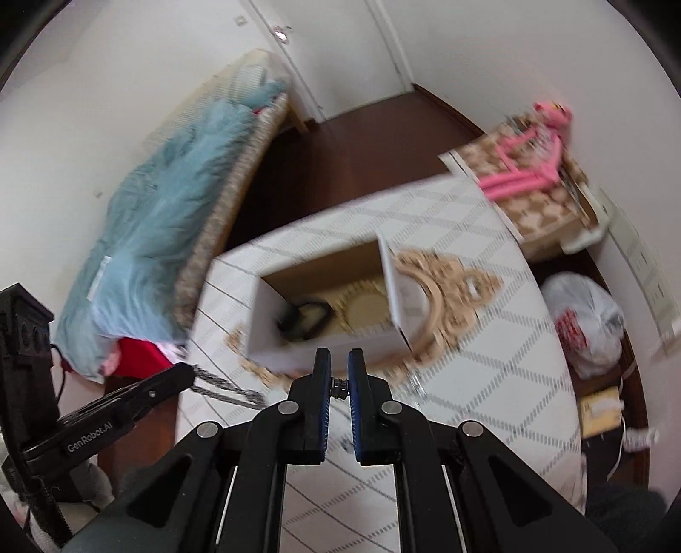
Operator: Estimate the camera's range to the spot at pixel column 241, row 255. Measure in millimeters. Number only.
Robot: 522
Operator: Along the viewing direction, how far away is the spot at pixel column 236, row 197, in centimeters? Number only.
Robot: 85.6
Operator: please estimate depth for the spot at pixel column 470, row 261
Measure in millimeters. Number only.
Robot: 305
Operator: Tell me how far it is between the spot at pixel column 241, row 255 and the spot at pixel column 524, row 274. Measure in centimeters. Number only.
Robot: 50.6
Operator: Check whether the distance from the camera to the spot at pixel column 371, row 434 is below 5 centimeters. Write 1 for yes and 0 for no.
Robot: 0
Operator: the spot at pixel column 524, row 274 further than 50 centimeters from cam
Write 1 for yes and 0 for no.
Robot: 0
